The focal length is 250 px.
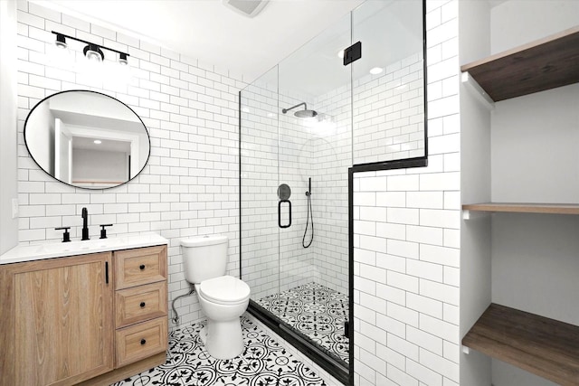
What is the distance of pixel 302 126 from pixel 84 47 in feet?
5.89

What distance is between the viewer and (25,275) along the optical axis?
1.45 metres

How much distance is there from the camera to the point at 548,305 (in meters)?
1.30

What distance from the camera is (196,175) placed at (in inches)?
100

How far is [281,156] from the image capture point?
7.77 feet

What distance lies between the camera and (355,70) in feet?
5.29

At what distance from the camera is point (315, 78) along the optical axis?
2018 millimetres

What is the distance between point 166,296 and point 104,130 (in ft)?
4.78

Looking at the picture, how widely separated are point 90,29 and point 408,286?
2.93 metres

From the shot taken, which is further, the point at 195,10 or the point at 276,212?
the point at 276,212

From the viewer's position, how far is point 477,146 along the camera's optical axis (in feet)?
4.23

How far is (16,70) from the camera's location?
5.69 ft

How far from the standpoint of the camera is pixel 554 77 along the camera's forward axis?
118 centimetres

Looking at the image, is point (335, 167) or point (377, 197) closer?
point (377, 197)

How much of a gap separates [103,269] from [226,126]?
5.70ft

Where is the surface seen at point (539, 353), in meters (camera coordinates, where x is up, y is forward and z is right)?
(-0.68, 1.06, 1.06)

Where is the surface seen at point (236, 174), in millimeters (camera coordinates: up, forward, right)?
(215, 2830, -598)

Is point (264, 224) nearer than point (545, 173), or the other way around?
point (545, 173)

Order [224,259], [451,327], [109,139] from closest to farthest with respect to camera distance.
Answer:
[451,327] < [109,139] < [224,259]

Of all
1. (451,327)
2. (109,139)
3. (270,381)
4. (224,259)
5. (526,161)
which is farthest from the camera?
(224,259)

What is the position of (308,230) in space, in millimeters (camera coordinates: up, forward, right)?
(-337, 2223, 173)

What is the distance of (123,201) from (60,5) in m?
1.50

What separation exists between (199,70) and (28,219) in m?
1.89
